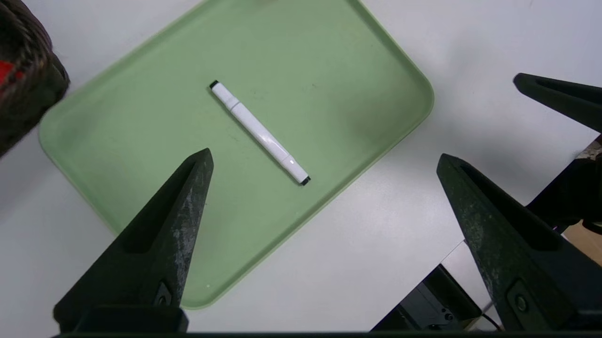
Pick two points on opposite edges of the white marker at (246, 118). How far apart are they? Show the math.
Real span ≈ 15.1 cm
Endpoints: (213, 82), (307, 183)
Apparent span = sqrt((307 - 213)^2 + (183 - 82)^2) = 138 px
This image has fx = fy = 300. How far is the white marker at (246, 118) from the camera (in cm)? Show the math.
Distance = focal length * real span / apparent span = 300 * 15.1 / 138 = 32.8 cm
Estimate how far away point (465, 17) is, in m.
0.387
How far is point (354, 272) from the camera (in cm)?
34.5
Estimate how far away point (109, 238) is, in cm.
32.3
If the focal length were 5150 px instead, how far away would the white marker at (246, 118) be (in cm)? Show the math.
Distance = focal length * real span / apparent span = 5150 * 15.1 / 138 = 563.5 cm
